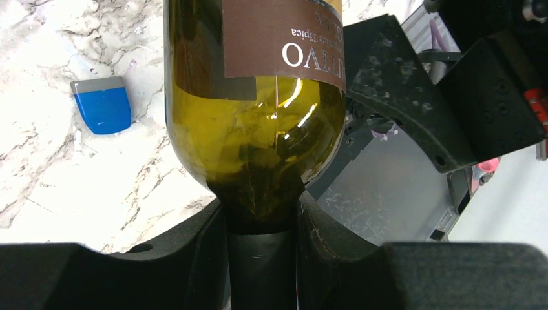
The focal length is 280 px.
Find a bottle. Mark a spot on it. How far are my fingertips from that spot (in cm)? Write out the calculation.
Where the fingertips would meet: pixel (263, 193), depth ≈ 14.9 cm
Bottle: pixel (256, 83), depth ≈ 8.6 cm
Forward = object depth − fingertip depth = 8.6 − 14.9 = -6.3 cm
Right of the fingertips ≈ 0.1 cm
Down from the fingertips ≈ -4.2 cm
Total distance = √(forward² + right² + down²) = √((-6.3)² + 0.1² + (-4.2)²) = 7.6 cm
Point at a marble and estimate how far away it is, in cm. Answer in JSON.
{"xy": [97, 190], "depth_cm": 29.1}
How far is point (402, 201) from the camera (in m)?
0.619
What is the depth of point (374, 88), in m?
0.157
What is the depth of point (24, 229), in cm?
26.3
